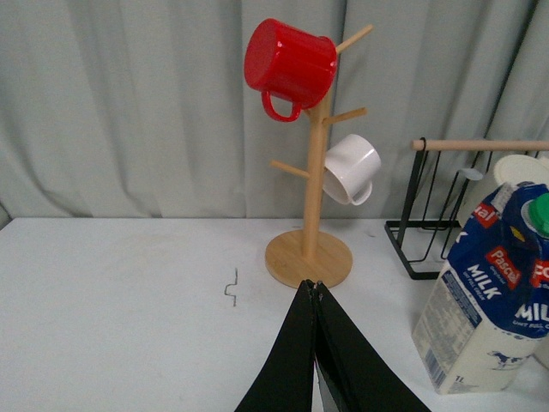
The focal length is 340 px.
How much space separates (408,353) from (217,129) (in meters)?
0.369

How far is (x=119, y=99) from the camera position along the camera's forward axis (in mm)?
459

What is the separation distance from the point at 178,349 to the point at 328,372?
33.2 centimetres

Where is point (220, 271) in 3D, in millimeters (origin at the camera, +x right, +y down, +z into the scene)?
(-74, 84, 477)

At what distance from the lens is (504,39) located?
42.7 cm

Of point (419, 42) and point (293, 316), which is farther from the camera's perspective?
point (419, 42)

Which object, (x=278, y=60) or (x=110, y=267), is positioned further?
(x=110, y=267)

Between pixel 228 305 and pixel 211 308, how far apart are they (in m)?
0.021

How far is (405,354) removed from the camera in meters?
0.367

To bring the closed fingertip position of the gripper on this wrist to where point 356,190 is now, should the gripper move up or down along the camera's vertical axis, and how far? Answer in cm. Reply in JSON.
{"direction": "up", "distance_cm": 4.8}

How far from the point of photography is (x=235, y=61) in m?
0.437

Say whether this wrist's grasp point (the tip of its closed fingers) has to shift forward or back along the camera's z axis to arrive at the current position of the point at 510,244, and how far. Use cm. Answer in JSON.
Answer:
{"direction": "forward", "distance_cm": 16.9}

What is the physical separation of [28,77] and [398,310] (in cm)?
55.3

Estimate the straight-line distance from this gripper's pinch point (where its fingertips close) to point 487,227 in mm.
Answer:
264

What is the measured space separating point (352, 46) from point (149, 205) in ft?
1.277

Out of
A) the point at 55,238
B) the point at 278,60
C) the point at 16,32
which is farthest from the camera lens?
the point at 55,238

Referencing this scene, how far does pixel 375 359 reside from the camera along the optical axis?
6.9cm

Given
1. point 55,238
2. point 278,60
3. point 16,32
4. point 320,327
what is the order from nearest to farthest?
point 320,327, point 278,60, point 16,32, point 55,238

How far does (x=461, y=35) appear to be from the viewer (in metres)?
0.432

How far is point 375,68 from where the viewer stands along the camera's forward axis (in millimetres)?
438

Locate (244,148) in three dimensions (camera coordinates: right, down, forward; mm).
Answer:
(-44, -92, 501)

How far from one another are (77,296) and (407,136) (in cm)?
50.3

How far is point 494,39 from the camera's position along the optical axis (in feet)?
1.388

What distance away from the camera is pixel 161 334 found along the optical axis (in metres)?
0.385

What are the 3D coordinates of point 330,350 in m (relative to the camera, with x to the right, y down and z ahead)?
(0.012, 0.030, 0.073)

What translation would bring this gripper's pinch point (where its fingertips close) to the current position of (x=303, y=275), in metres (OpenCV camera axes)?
(0.029, 0.063, 0.350)
